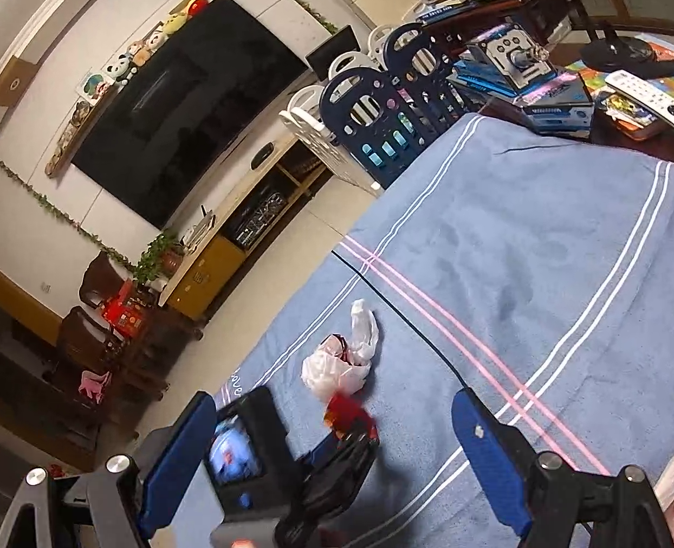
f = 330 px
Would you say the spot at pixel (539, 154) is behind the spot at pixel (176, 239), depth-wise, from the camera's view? no
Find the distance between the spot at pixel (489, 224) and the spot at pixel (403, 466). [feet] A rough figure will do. Around 1 ft.
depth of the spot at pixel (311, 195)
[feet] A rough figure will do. About 7 ft.
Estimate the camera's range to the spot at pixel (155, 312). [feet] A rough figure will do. Roughly 7 ft from the viewpoint.
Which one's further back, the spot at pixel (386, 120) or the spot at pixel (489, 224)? The spot at pixel (386, 120) lies farther out.
